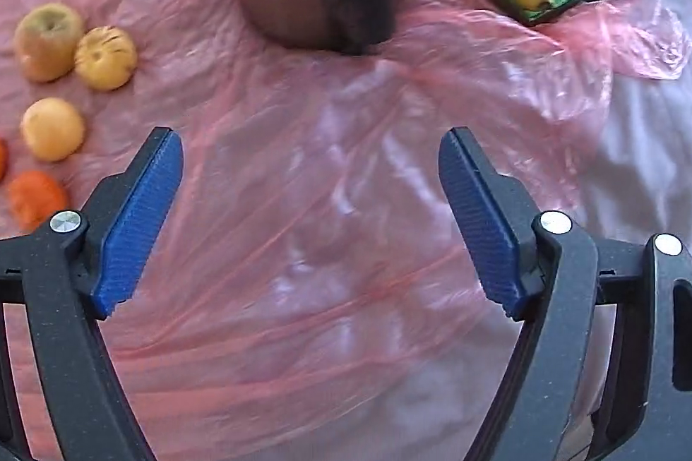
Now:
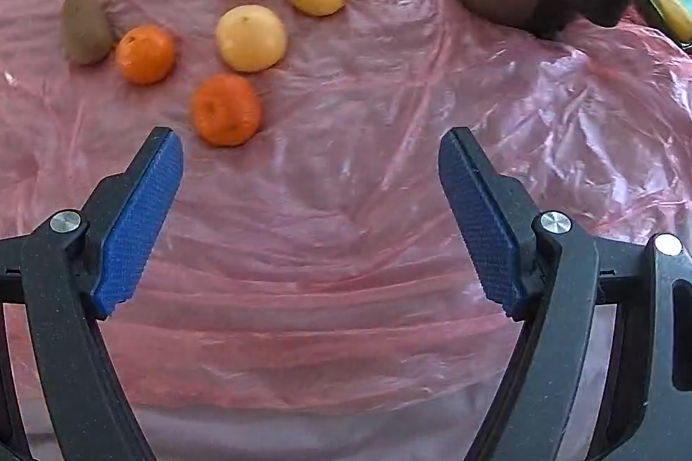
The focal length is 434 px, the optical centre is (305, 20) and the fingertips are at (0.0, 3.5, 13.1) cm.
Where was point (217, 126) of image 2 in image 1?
[27, 221]
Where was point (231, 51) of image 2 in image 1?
[35, 146]
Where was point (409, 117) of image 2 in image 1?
[187, 182]
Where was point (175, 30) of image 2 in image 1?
[1, 132]
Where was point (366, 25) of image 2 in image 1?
[151, 89]
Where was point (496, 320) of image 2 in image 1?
[304, 381]
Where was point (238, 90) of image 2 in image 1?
[37, 184]
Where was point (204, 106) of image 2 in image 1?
[16, 204]
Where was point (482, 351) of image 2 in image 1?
[289, 410]
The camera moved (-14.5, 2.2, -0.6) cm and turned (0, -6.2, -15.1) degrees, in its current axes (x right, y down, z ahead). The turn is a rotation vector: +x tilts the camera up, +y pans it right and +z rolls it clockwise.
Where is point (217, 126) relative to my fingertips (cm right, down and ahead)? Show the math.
Same point in image 1: (27, 221)
Lens distortion: too large to triangulate
Depth by eye ≈ 26.7 cm
Right of the camera ≈ -5.6 cm
Down from the camera ≈ 6.8 cm
Offset = (right, down, depth) − fingertips = (-5.6, 6.8, 26.7) − (0.0, 3.5, 13.1) = (-5.6, 3.3, 13.6) cm
Between the fingers? no
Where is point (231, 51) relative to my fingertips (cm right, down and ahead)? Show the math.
Same point in image 1: (35, 146)
Lens distortion: too large to triangulate
Depth by eye ≈ 30.8 cm
Right of the camera = (x − centre x) × depth ÷ focal length = (231 − 305) × 30.8 ÷ 434 = -5.3 cm
Down from the camera = (y − centre y) × depth ÷ focal length = (51 − 20) × 30.8 ÷ 434 = 2.2 cm
Offset = (right, down, depth) − fingertips = (-5.3, 2.2, 30.8) − (0.0, 3.5, 13.1) = (-5.3, -1.3, 17.7) cm
Between the fingers? no
